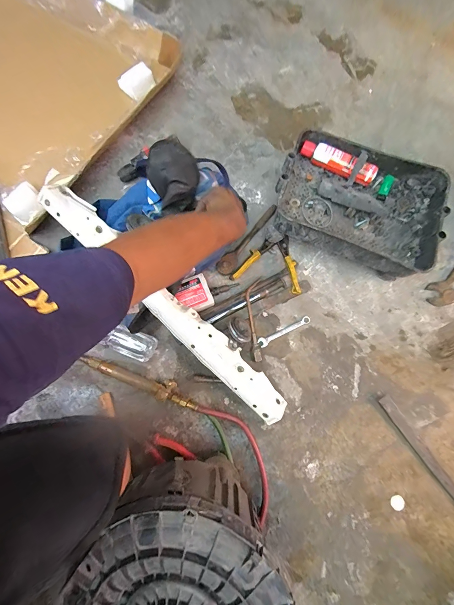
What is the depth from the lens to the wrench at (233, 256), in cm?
78.9
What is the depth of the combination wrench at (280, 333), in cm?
75.4
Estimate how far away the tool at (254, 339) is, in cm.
75.0
